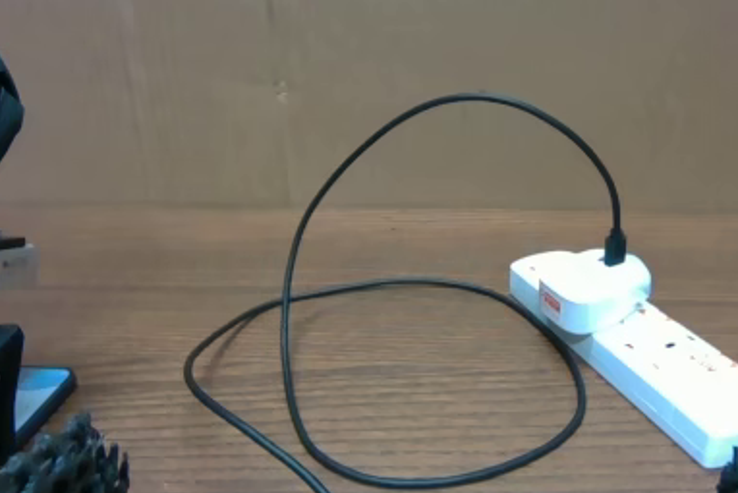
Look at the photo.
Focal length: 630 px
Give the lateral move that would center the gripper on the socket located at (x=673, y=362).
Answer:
right: 13.7 cm
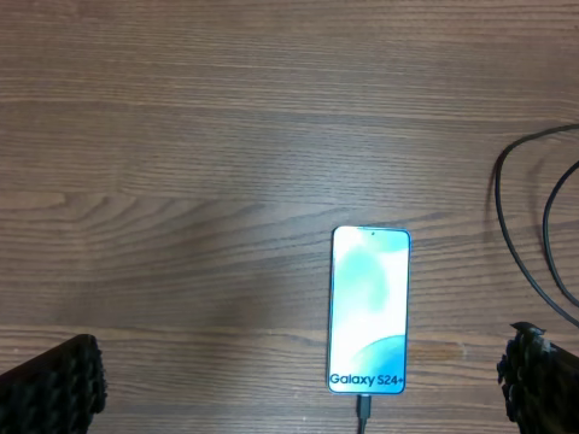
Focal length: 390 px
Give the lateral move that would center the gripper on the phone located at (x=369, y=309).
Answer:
right: 7.4 cm
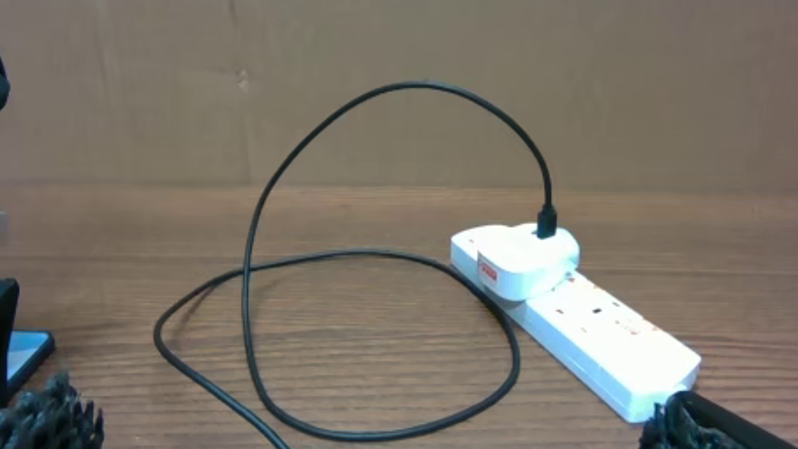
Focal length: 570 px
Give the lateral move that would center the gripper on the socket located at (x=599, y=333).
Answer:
right: 13.5 cm
